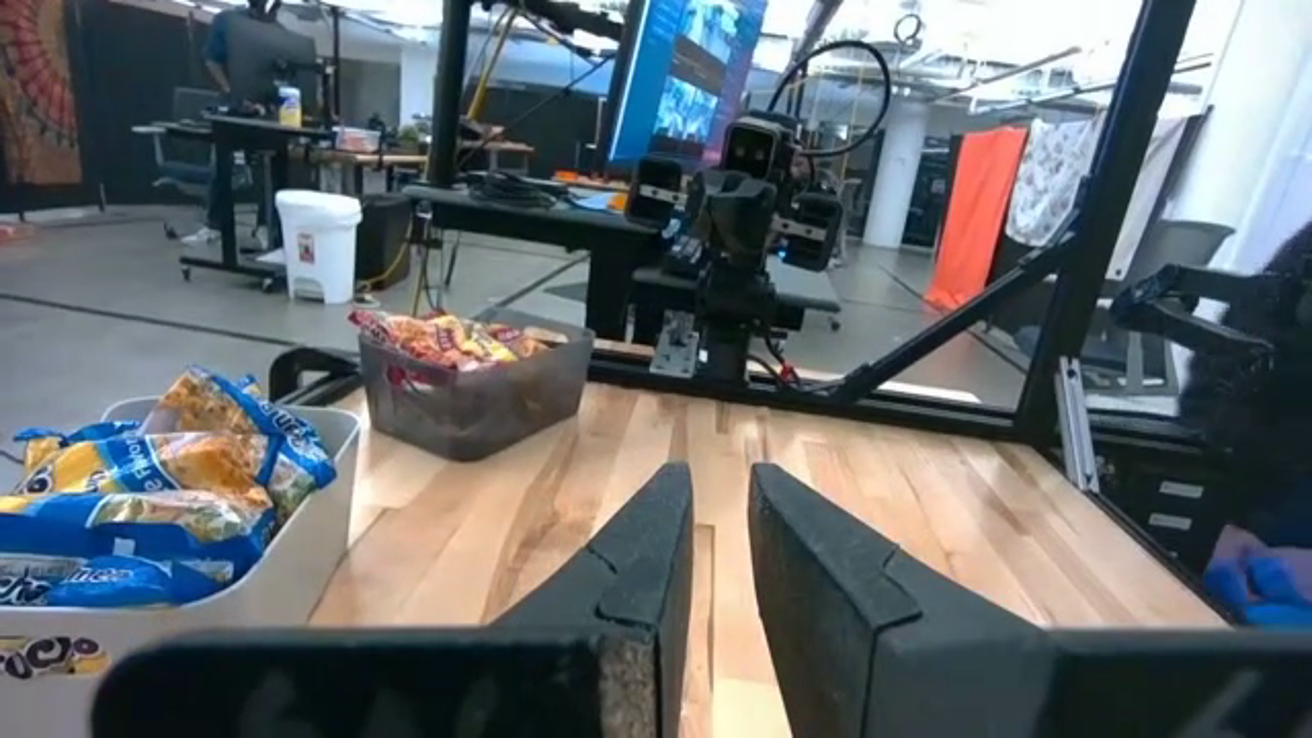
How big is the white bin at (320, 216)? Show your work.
Physical size ≈ 65.6 cm
Edges: (317, 191), (317, 294)
Size in the image = 294 − 191 = 103 px
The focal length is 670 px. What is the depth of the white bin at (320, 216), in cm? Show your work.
Depth = focal length × physical size ÷ size in the image = 670 × 65.6 ÷ 103 = 426.7 cm
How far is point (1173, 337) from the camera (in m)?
0.765
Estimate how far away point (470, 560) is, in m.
0.433
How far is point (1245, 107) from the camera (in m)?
3.288
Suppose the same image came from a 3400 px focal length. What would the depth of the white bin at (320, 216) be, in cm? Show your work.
Depth = focal length × physical size ÷ size in the image = 3400 × 65.6 ÷ 103 = 2165.4 cm
